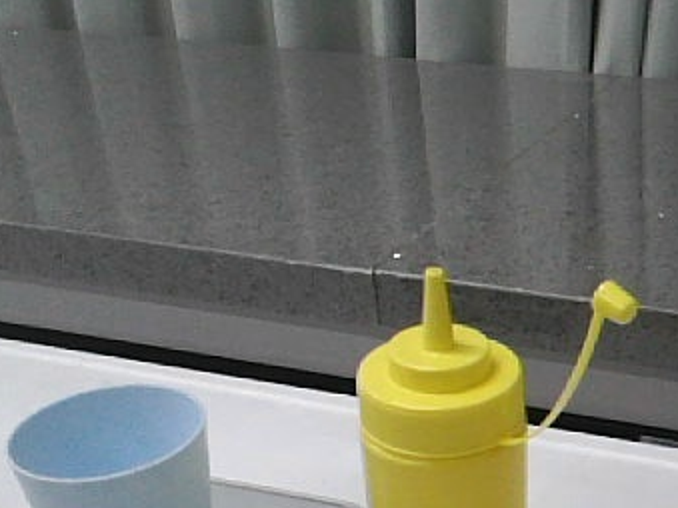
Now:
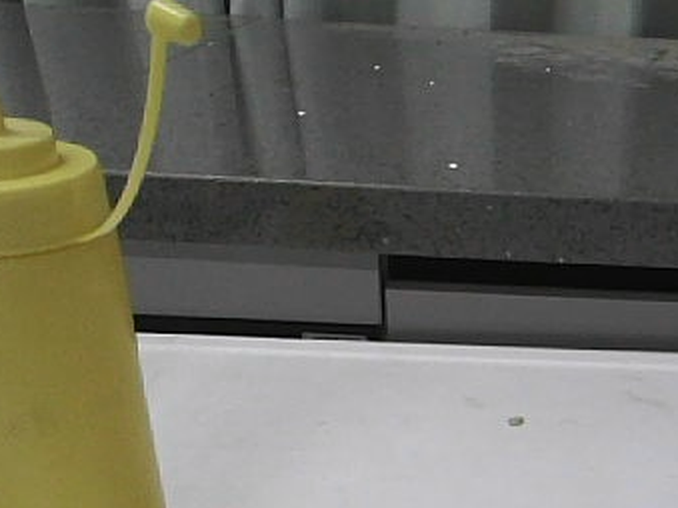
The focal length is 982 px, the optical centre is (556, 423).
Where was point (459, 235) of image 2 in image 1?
out of view
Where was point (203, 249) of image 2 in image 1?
[563, 354]
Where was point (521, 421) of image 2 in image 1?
out of view
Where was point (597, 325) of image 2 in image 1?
out of view
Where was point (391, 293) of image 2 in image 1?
out of view
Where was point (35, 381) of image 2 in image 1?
out of view
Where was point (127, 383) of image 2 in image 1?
out of view
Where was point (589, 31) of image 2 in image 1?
out of view
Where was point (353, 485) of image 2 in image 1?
out of view
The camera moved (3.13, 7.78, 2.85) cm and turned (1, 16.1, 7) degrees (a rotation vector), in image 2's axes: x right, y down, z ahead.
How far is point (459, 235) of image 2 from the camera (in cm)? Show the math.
Match in image 1: out of view, so can't triangulate
Depth ≈ 55.4 cm
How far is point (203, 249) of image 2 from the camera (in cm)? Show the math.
Match in image 1: (563, 354)
Lens distortion: small
With the camera's turn undone = (563, 354) rotated by (-1, -16.1, -7) degrees = (273, 386)
Shift in y = 386 − 249 = 137 px
Pixels from centre = 386 − 423 = -37 px
Depth = (focal length × move down − pixels from centre × move ahead) ÷ shift = (982 × 7.78 − (-37) × 2.85) ÷ 137 = (7639.96 − (-105.45)) ÷ 137 = 7745.41 ÷ 137 = 56.5 cm
